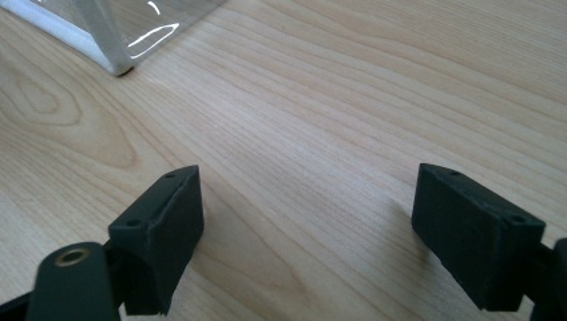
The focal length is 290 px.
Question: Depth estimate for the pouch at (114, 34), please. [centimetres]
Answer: 12.9 centimetres

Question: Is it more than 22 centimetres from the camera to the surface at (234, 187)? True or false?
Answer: false

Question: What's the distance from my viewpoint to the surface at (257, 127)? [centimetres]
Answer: 12.5 centimetres

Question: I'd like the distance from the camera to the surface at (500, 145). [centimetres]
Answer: 12.1 centimetres

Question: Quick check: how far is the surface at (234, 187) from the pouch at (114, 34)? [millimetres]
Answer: 89 millimetres

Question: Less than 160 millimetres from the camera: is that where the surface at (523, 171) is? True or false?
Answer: true

